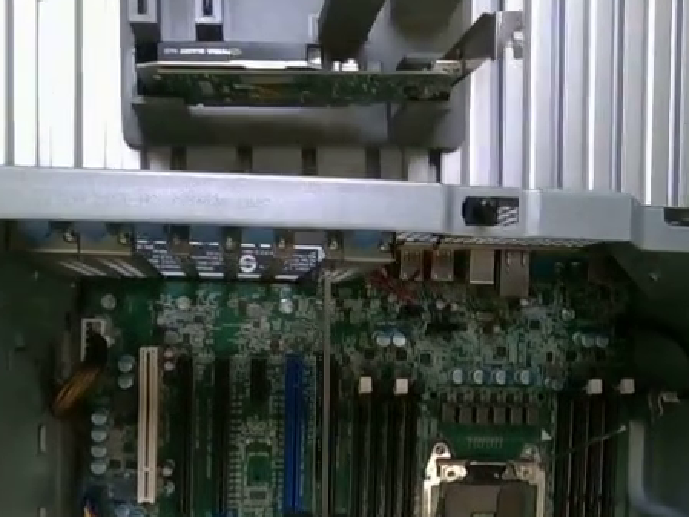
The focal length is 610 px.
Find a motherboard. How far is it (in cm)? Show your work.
Position in the image: (448, 373)
Edges: (88, 421), (556, 421)
Span in pixels = 556 − 88 = 468 px
Actual span ≈ 27.6 cm
Depth = focal length × actual span / span in pixels = 610 × 27.6 / 468 = 36.0 cm
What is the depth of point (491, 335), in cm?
36.0
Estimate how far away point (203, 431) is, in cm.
34.8
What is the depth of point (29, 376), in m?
0.266
